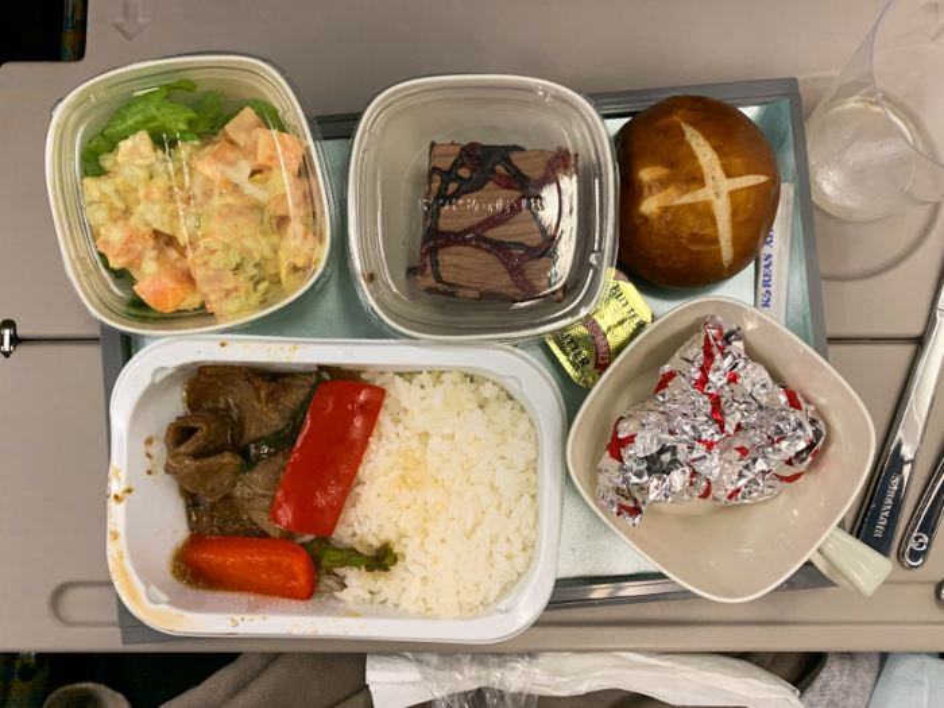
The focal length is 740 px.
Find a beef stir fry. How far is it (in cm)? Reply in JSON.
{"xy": [267, 465], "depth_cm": 28.5}
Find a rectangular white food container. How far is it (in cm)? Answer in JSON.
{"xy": [318, 615], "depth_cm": 26.5}
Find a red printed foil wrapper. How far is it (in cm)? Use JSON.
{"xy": [708, 433], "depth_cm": 24.3}
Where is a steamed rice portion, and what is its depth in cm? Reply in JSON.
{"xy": [444, 496], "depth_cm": 28.5}
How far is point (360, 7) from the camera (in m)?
0.304
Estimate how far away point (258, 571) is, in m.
0.277
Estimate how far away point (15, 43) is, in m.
0.376
